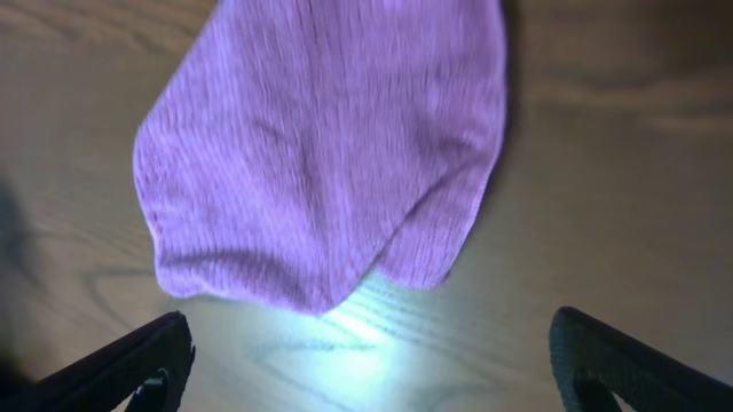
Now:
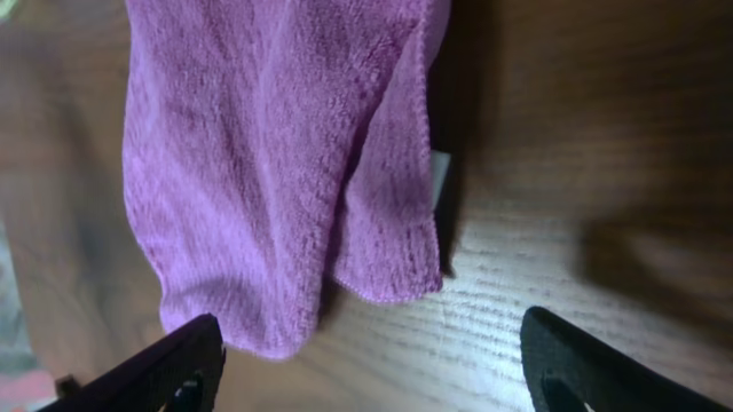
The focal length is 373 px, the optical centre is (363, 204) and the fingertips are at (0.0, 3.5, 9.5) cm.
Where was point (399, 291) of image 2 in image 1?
[424, 284]
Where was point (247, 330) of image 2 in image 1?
[289, 295]
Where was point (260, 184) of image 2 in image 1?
[324, 198]
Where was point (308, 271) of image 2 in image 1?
[366, 265]
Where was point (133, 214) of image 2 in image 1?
[143, 181]
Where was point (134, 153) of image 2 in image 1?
[164, 130]
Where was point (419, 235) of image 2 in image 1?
[449, 257]
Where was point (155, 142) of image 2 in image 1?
[211, 134]
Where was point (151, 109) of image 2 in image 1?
[213, 104]
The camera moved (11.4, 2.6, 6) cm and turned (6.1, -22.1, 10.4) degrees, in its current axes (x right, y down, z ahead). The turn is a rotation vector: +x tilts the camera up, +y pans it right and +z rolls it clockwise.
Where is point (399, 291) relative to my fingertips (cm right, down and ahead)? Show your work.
Same point in image 1: (424, 284)
Lens distortion: small
With the camera's turn undone = (424, 284) rotated by (-6.1, 22.1, -10.4) degrees = (616, 314)
Shift in x = 616 - 399 = 217 px
Pixels from centre = 616 - 363 = 253 px
Depth = (focal length * move right - pixels from centre * move ahead) / shift = (373 * 11.4 - 253 * 6) / 217 = (4252.2 - 1518) / 217 = 2734.2 / 217 = 12.6 cm
Right of the camera = (x - centre x) * depth / focal length = (399 - 363) * 12.6 / 373 = 1.2 cm
Down from the camera = (y - centre y) * depth / focal length = (291 - 204) * 12.6 / 373 = 2.9 cm
Offset = (right, down, depth) - fingertips = (1.2, 2.9, 12.6) - (0.0, 3.5, 9.5) = (1.2, -0.6, 3.1) cm
Would closing now pinch that exact spot? no
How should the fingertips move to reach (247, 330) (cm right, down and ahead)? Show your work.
Same point in image 1: (289, 295)
Lens distortion: small
With the camera's turn undone = (289, 295) rotated by (-6.1, 22.1, -10.4) degrees = (456, 339)
Shift in x = 456 - 247 = 209 px
Pixels from centre = 456 - 363 = 93 px
Depth = (focal length * move right - pixels from centre * move ahead) / shift = (373 * 11.4 - 93 * 6) / 209 = (4252.2 - 558) / 209 = 3694.2 / 209 = 17.7 cm
Right of the camera = (x - centre x) * depth / focal length = (247 - 363) * 17.7 / 373 = -5.5 cm
Down from the camera = (y - centre y) * depth / focal length = (330 - 204) * 17.7 / 373 = 6.0 cm
Offset = (right, down, depth) - fingertips = (-5.5, 6.0, 17.7) - (0.0, 3.5, 9.5) = (-5.5, 2.5, 8.2) cm
Would closing now pinch that exact spot? no
